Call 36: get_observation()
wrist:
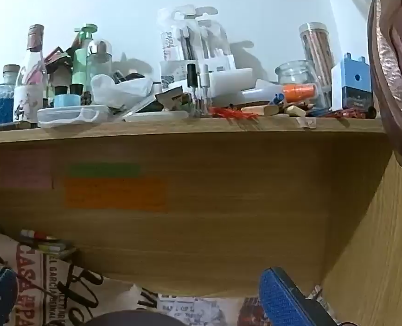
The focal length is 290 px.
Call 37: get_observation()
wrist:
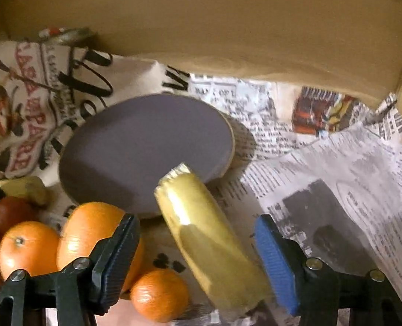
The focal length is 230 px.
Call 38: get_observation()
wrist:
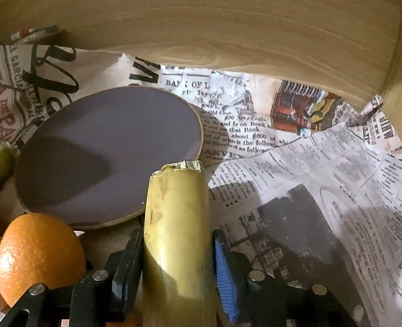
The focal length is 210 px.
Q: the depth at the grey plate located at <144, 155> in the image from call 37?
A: 9.6 inches or so.
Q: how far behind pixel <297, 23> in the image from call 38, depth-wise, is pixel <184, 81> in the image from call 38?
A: About 3.4 inches further away.
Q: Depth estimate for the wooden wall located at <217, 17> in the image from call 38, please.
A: It's 8.8 inches away.
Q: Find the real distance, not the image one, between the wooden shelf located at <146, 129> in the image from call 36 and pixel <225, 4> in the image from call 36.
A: ~15.1 inches
